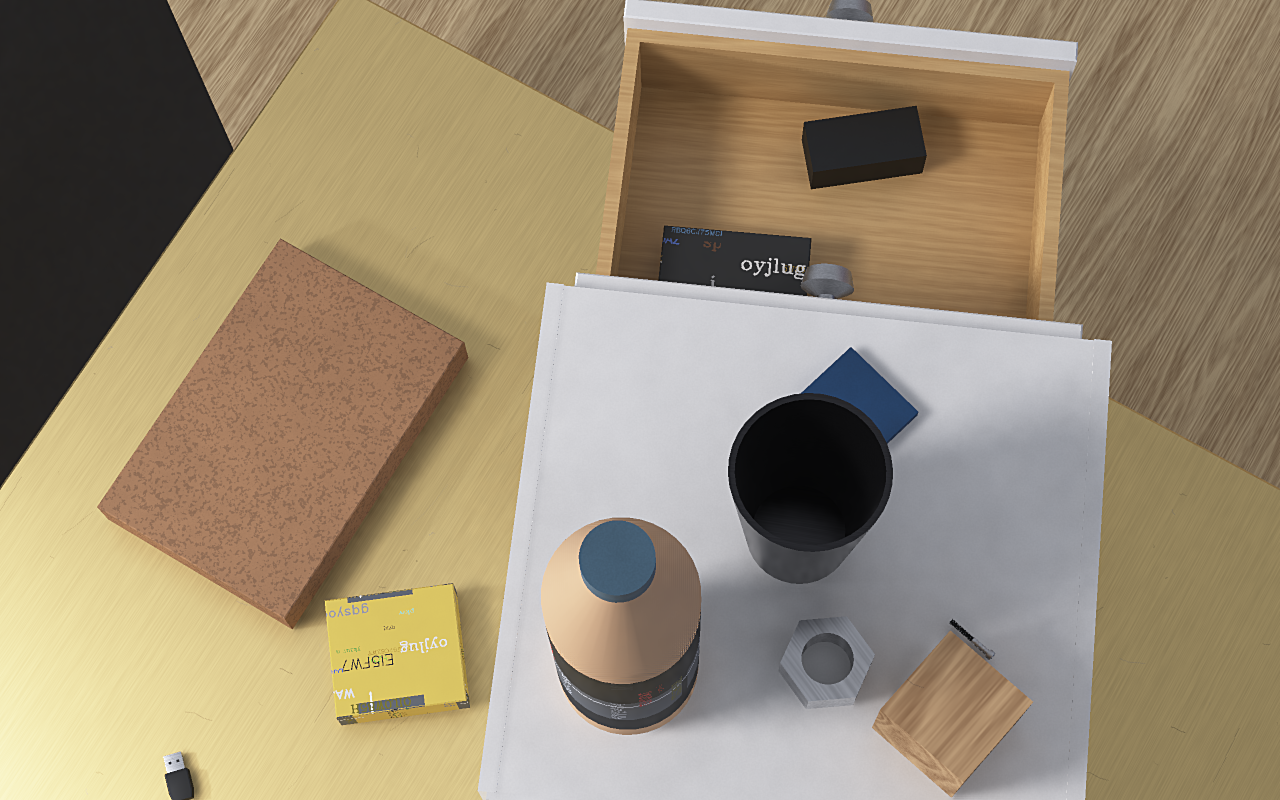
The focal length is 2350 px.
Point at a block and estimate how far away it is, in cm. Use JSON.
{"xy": [951, 713], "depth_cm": 105.9}
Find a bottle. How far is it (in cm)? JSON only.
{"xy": [623, 623], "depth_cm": 94.1}
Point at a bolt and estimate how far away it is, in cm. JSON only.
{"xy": [973, 640], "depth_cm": 111.5}
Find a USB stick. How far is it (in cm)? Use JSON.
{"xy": [178, 777], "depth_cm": 154.2}
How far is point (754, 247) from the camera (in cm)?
133.4
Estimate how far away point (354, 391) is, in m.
1.59
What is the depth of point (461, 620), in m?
1.58
